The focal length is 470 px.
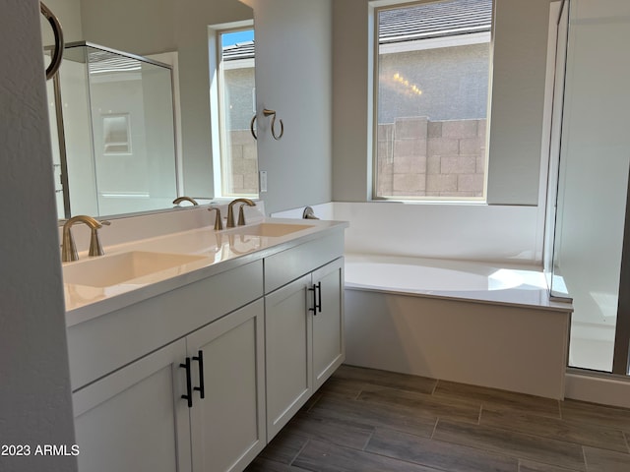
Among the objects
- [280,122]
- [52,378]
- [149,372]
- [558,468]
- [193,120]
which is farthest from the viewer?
[280,122]

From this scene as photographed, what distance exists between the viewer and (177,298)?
1.21m

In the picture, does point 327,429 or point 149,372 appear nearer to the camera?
point 149,372

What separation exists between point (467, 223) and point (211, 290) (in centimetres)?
234

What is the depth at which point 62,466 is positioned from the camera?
63cm

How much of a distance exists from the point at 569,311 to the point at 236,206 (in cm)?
167

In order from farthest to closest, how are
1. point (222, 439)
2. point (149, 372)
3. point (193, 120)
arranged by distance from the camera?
point (193, 120)
point (222, 439)
point (149, 372)

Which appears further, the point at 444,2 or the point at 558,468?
the point at 444,2

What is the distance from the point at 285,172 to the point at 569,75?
169 cm

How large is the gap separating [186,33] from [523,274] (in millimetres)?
2314

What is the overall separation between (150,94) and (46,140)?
4.31 ft

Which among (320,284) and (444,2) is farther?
(444,2)

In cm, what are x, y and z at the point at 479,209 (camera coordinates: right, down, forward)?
(112, -18, 319)

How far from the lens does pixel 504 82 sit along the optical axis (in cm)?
303

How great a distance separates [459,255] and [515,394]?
3.87ft

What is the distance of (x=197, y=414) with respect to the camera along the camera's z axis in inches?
51.3

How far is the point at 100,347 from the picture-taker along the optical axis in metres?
1.00

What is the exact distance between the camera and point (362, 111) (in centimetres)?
346

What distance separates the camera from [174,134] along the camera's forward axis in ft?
6.41

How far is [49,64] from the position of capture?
136 centimetres

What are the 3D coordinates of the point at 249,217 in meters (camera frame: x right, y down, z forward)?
(-0.34, -0.09, 2.44)

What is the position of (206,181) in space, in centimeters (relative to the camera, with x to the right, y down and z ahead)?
(-50, -25, 215)

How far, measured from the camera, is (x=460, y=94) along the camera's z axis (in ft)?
10.7
